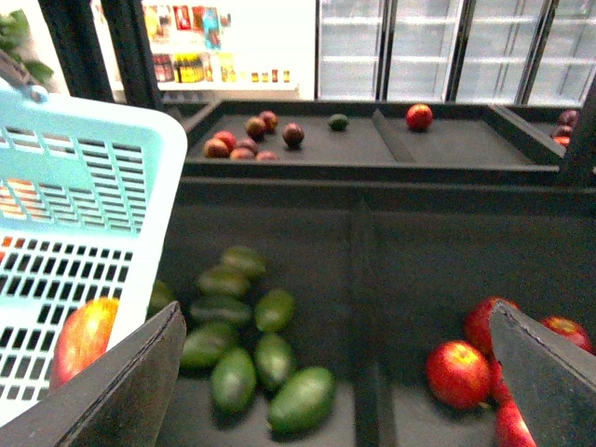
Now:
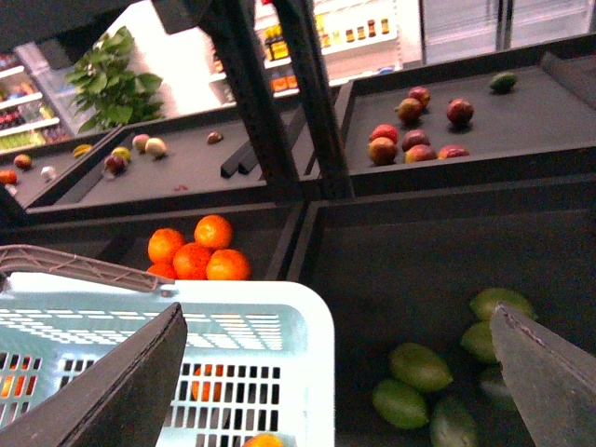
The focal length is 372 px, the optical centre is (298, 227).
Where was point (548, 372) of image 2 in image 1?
on the gripper
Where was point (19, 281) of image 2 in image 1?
out of view
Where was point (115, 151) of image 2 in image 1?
hidden
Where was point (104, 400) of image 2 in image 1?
on the gripper
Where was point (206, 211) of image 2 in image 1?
hidden
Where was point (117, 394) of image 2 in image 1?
on the gripper
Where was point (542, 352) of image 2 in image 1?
on the gripper
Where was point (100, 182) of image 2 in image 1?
out of view
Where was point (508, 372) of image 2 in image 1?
on the gripper
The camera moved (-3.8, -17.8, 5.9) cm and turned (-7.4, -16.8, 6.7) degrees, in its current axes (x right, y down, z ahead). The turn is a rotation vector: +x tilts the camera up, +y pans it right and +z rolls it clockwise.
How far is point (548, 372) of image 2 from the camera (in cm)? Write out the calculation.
Same point in image 1: it moves with the camera, so can't triangulate
Estimated depth ≈ 7.8 cm
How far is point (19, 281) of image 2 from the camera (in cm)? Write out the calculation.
Same point in image 1: out of view, so can't triangulate
Estimated depth ≈ 29.5 cm
